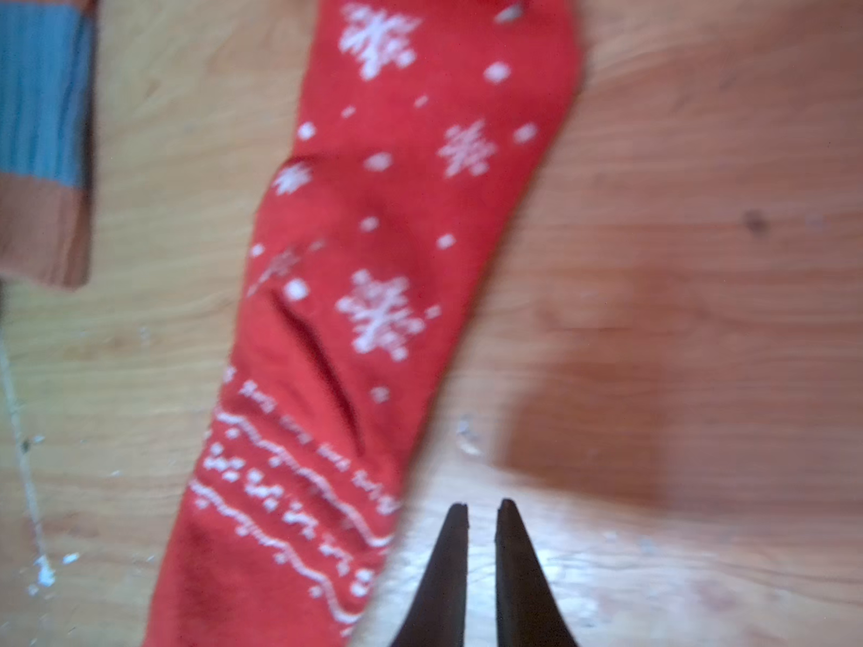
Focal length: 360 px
What is the full left/right, up/down, forward/back move of the jaws toward the sock at pixel (438, 84)?
Answer: Left by 1.3 centimeters, up by 9.6 centimeters and forward by 4.9 centimeters
